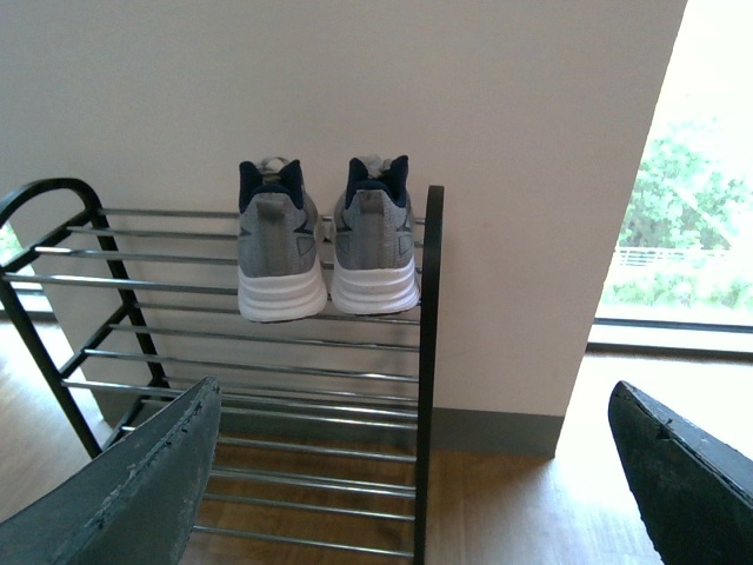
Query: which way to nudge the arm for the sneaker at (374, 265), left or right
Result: left
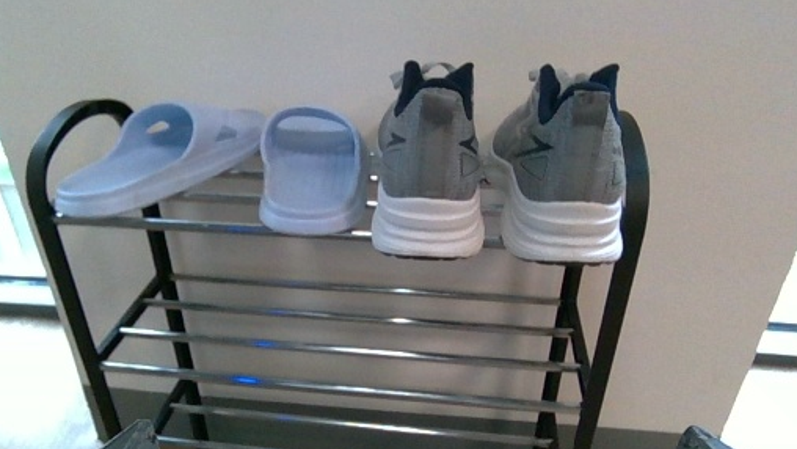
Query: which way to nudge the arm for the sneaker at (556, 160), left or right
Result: right
